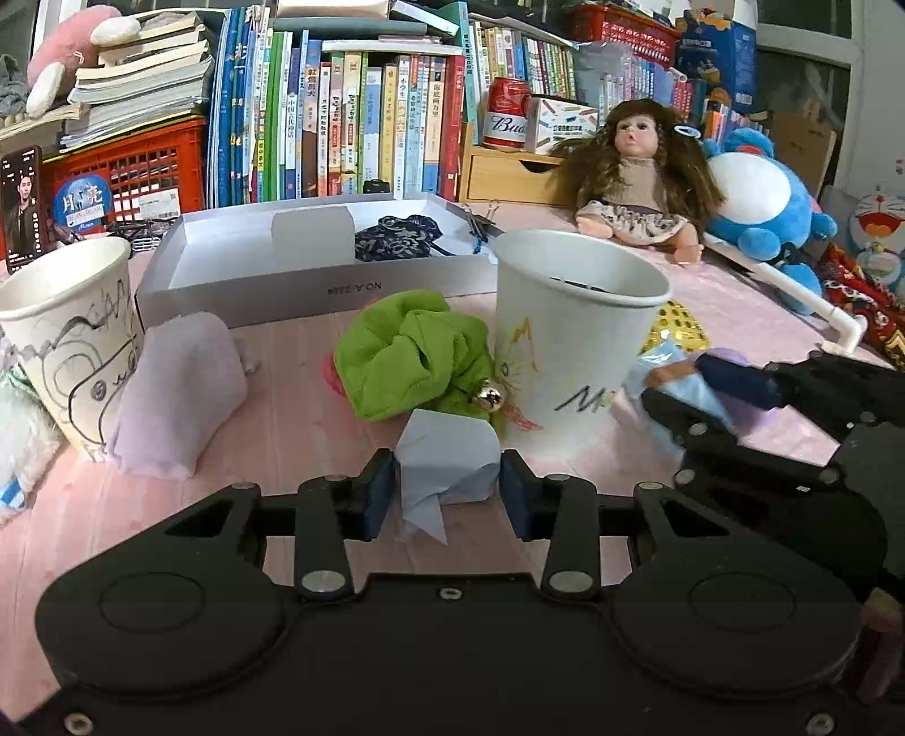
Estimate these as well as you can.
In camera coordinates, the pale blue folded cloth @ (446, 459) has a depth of 5.7 inches.
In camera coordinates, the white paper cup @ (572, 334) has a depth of 5.9 inches.
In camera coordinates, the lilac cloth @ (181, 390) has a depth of 5.8 inches.
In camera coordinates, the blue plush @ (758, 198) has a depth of 16.8 inches.
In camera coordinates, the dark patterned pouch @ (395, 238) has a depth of 12.9 inches.
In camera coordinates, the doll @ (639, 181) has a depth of 20.1 inches.
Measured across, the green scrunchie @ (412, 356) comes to 2.8 inches.
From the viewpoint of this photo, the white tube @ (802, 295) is 15.5 inches away.
